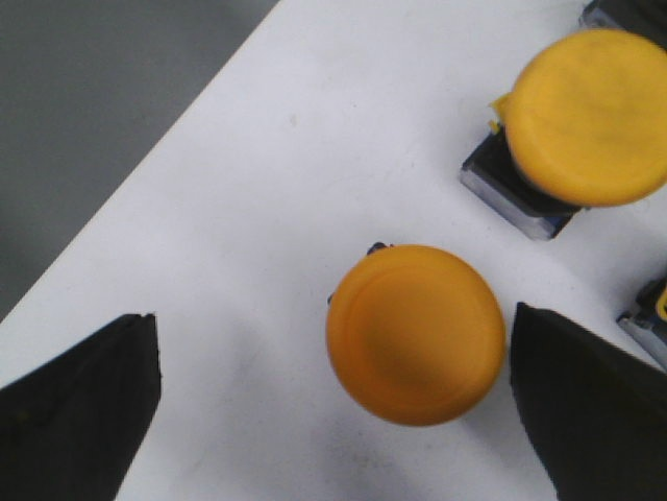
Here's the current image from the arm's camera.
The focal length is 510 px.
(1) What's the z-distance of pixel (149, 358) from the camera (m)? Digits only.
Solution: 0.103
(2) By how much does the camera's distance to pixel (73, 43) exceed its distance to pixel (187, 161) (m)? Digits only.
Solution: 0.884
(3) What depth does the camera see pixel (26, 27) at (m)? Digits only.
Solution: 1.097
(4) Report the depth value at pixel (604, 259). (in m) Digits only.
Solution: 0.178
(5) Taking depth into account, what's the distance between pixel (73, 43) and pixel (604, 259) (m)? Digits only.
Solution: 1.179
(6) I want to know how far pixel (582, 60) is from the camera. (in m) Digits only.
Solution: 0.111
